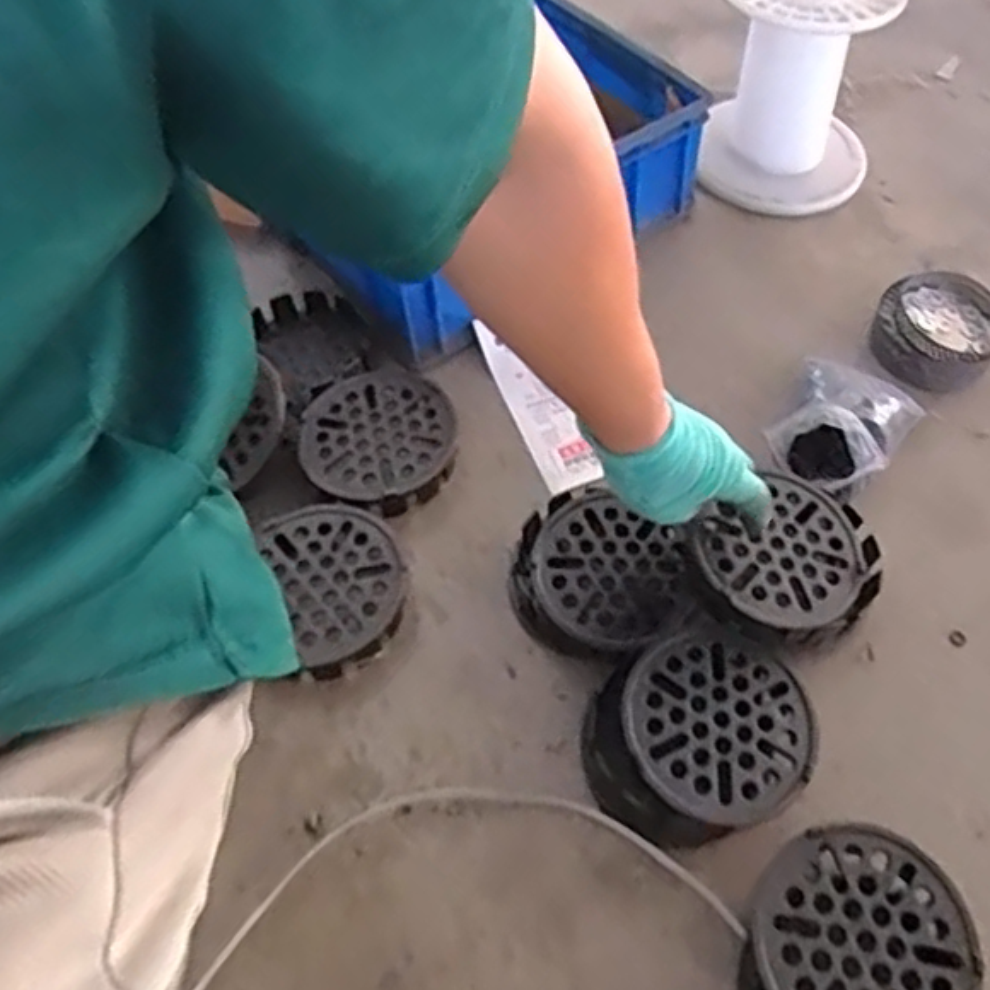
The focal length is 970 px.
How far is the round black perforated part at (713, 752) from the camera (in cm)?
67.7
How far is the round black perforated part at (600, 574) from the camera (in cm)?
76.1
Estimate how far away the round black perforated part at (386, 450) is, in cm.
84.8
